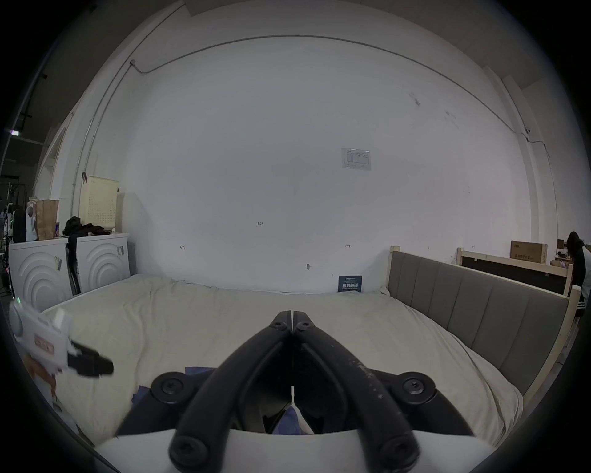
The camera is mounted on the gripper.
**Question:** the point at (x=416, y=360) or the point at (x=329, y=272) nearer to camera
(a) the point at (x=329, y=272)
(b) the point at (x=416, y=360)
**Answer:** (b) the point at (x=416, y=360)

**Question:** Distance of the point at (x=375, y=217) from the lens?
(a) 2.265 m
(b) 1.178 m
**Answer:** (b) 1.178 m

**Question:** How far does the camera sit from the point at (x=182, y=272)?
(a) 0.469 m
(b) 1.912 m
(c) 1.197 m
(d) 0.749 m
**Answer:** (c) 1.197 m

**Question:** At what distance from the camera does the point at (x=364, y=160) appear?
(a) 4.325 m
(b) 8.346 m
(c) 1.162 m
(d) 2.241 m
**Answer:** (c) 1.162 m

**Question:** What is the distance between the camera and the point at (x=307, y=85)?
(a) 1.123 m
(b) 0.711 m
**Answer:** (a) 1.123 m

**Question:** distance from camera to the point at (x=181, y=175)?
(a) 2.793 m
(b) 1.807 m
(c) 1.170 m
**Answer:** (c) 1.170 m

